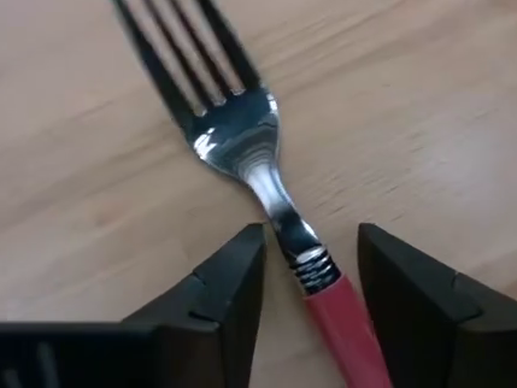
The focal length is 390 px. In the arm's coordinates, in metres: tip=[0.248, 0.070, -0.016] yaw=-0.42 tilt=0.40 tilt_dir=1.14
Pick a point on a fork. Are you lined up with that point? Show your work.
Fork: pixel (233, 134)
Going straight down, the gripper lands at: (315, 242)
Error right in the picture ≈ -0.023 m
Error up in the picture ≈ 0.030 m
Picture right, in the arm's axes = (cos(yaw), sin(yaw)) = (cos(-0.42), sin(-0.42)) = (0.913, -0.408)
Picture up, in the arm's axes = (-sin(yaw), cos(yaw)) = (0.408, 0.913)
Move = error right · picture right + error up · picture up = -0.023 · (0.913, -0.408) + 0.030 · (0.408, 0.913) = (-0.009, 0.037) m
Target = tip + move = (0.248, 0.070) + (-0.009, 0.037) = (0.239, 0.107) m
Length of the move = √((-0.009)² + 0.037²) = 0.038 m
Lined up (within 0.02 m)? 0.038 ≥ 0.02, so no
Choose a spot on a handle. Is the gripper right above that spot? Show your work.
Handle: pixel (338, 310)
Going straight down, the gripper lands at: (315, 242)
Error right in the picture ≈ 0.004 m
Error up in the picture ≈ -0.017 m
Picture right, in the arm's axes = (cos(yaw), sin(yaw)) = (cos(-0.42), sin(-0.42)) = (0.913, -0.408)
Picture up, in the arm's axes = (-sin(yaw), cos(yaw)) = (0.408, 0.913)
Move = error right · picture right + error up · picture up = 0.004 · (0.913, -0.408) + (-0.017) · (0.408, 0.913) = (-0.003, -0.017) m
Target = tip + move = (0.248, 0.070) + (-0.003, -0.017) = (0.245, 0.053) m
Length of the move = √((-0.003)² + (-0.017)²) = 0.017 m
Lined up (within 0.02 m)? 0.017 < 0.02, so yes
